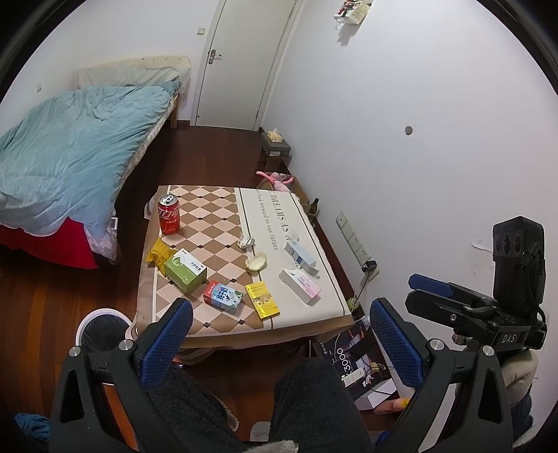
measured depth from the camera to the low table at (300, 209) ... 895 mm.
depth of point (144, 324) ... 391 mm.
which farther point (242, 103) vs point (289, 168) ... Point (242, 103).
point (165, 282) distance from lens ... 483 mm.
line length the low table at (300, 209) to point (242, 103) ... 2249 mm.
